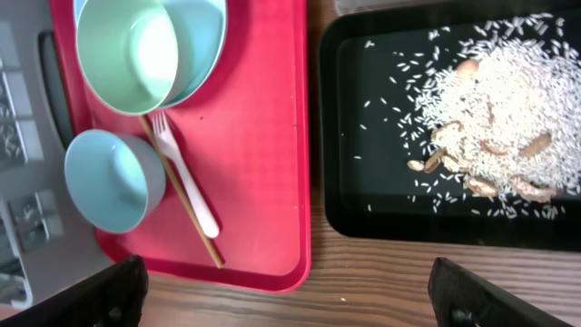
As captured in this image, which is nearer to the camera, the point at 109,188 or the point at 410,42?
the point at 410,42

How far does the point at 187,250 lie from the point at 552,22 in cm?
42.2

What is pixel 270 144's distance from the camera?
30.9 centimetres

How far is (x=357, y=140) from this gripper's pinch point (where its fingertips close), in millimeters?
207

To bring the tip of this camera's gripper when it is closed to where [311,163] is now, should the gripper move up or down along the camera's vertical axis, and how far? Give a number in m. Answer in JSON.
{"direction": "up", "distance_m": 0.034}

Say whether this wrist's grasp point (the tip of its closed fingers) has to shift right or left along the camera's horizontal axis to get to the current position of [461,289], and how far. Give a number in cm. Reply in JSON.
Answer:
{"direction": "right", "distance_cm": 4.6}

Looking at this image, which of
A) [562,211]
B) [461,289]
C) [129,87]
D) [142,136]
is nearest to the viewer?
[461,289]

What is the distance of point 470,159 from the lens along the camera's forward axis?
0.828 ft

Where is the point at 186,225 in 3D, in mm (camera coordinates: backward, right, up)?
(-365, -126, -78)

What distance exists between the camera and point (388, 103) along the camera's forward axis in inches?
10.49

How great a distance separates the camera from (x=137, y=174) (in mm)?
367

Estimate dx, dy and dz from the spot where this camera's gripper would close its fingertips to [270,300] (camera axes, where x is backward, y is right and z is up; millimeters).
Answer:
(-262, -20, -132)

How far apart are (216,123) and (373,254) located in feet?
0.716

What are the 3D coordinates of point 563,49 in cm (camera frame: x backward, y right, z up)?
(-22.2, 20.9, 8.6)

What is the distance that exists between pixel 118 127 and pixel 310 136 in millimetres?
241

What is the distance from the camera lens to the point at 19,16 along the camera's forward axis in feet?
1.044

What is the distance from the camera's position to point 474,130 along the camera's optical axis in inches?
9.71

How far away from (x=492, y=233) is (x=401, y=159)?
3.87 inches

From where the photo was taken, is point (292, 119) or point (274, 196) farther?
point (274, 196)

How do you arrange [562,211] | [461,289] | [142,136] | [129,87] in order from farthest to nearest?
1. [142,136]
2. [129,87]
3. [562,211]
4. [461,289]

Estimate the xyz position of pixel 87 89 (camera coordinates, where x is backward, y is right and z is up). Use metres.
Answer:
(-0.359, -0.246, 0.090)

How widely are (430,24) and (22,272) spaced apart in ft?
1.591

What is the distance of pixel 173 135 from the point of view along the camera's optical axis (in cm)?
34.0

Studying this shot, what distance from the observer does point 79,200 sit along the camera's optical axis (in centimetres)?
34.6

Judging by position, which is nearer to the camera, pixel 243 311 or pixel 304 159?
pixel 304 159

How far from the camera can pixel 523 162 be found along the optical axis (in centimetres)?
24.4

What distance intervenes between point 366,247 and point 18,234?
377 millimetres
